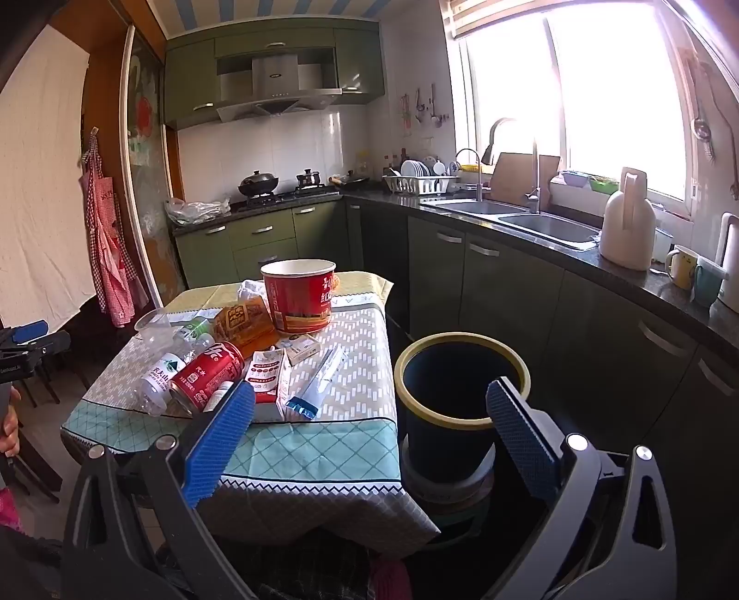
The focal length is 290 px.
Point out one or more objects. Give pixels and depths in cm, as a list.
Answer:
- blue-ended tube (318, 378): 35.9 cm
- flat carton (268, 374): 35.9 cm
- bin (462, 369): 54.3 cm

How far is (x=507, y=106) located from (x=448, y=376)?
60.97 inches

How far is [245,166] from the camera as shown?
2.047 m

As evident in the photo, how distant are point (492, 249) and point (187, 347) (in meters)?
0.832

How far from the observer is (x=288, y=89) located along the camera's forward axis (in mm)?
1661

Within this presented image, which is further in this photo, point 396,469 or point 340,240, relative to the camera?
point 340,240

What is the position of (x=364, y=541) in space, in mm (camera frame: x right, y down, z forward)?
(-3, 272, 244)

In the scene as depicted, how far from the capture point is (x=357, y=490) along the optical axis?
0.236 m

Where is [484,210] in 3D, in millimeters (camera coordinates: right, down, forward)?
(540, -438, 1184)

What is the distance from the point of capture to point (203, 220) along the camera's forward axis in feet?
5.591

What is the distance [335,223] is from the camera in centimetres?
203.5

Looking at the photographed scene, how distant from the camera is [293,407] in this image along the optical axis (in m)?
0.327

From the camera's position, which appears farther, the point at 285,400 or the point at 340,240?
the point at 340,240

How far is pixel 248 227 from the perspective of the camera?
181.5cm

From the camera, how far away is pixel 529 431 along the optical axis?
7.1 cm

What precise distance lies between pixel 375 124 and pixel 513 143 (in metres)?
1.414

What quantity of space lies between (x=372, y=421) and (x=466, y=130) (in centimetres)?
182.0

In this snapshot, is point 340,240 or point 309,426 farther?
point 340,240
